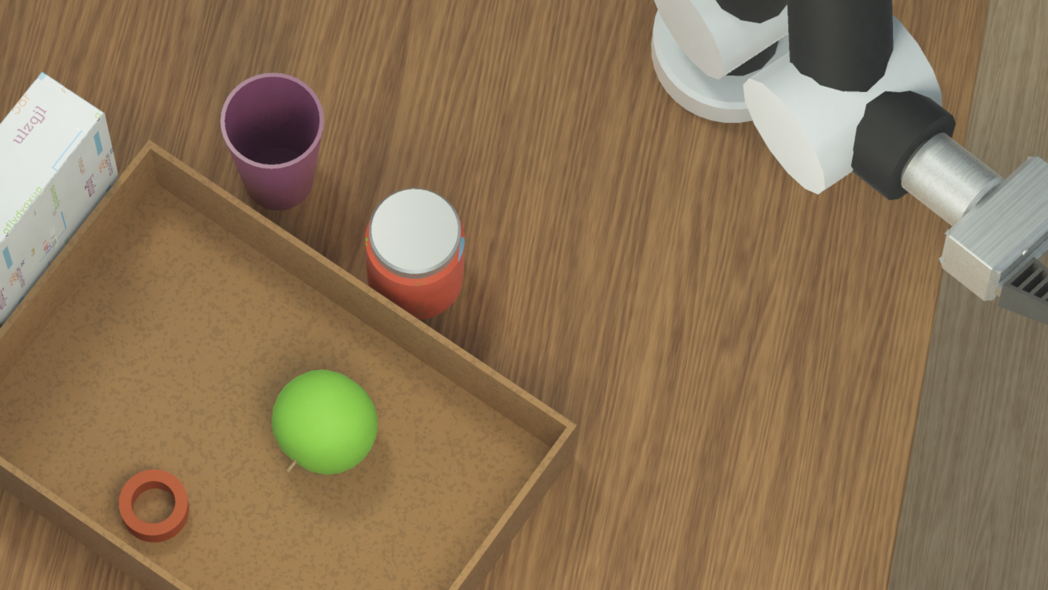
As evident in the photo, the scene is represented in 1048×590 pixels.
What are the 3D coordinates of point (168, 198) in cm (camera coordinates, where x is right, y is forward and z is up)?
(-26.6, 283.4, 7.2)

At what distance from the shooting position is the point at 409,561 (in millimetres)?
2745

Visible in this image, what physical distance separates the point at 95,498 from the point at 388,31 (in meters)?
0.43

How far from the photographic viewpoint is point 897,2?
114.28 inches

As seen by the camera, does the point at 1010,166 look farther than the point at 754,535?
Yes

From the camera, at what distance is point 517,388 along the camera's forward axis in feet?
8.91

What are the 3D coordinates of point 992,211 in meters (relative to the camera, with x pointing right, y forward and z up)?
(0.307, 2.488, 0.055)

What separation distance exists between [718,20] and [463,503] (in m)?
0.40

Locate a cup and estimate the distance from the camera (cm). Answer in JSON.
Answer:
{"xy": [274, 138], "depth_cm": 283.4}

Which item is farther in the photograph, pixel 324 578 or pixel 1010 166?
pixel 1010 166

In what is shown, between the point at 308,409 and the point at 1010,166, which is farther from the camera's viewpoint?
the point at 1010,166

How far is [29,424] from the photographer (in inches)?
109.18

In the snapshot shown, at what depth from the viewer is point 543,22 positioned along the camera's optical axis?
9.486ft

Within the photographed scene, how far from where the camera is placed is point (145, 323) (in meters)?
2.80

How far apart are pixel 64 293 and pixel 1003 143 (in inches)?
45.22

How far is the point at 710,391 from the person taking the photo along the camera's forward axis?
2795 millimetres

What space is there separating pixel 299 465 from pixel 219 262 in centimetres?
18.1

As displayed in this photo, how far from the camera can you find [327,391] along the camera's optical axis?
2.71 metres
